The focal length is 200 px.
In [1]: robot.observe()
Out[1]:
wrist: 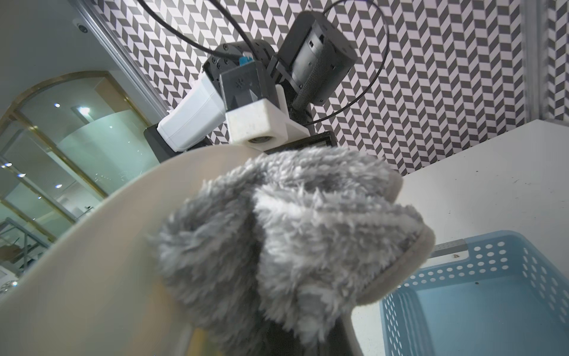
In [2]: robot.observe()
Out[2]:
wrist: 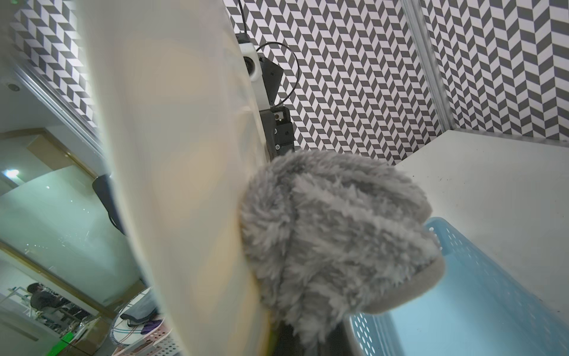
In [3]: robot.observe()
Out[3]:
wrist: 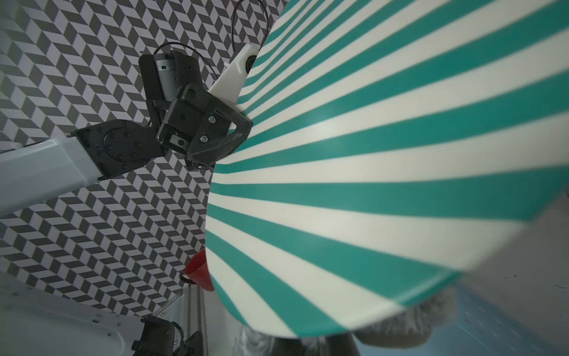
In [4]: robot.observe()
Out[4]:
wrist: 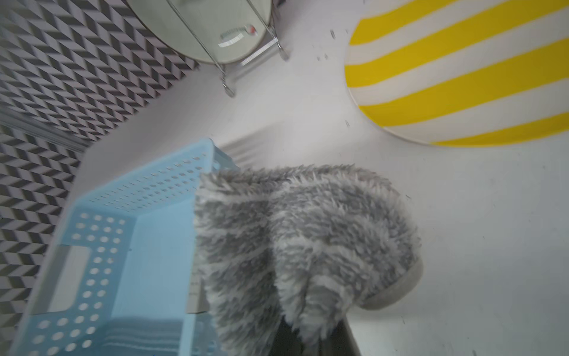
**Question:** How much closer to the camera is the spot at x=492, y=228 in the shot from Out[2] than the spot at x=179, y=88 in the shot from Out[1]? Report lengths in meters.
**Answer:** 0.251 meters.

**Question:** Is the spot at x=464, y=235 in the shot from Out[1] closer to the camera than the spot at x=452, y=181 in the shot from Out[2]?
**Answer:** Yes.

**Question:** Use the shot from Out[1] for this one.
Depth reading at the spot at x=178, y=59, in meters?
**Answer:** 0.565 meters.

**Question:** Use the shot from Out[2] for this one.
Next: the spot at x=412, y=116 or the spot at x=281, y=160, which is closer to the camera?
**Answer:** The spot at x=281, y=160.

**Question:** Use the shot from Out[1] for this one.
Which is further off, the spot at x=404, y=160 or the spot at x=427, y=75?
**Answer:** The spot at x=404, y=160.

